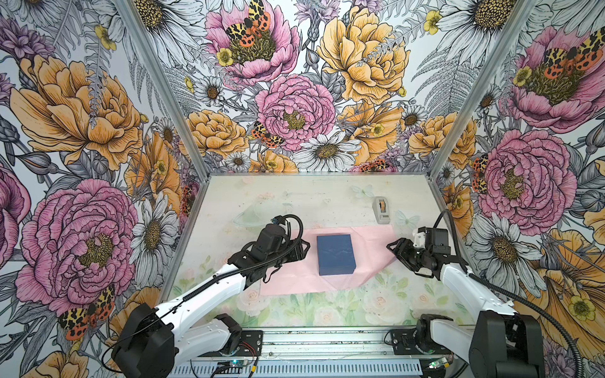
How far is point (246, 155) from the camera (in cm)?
120.4
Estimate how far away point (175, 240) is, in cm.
101.4
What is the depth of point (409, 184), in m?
1.234
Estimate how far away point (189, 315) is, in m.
0.447
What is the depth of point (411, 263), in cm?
78.7
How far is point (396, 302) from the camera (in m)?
0.837
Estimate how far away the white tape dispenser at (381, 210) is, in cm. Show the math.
Endpoints: (381, 196), (381, 225)
Physical size ≈ 13.2 cm
Size in pixels = 225 − 196 = 29 px
Focal length ≈ 240 px
Distance = focal length × physical size / size in pixels = 240 × 13.2 / 29 = 109.2 cm
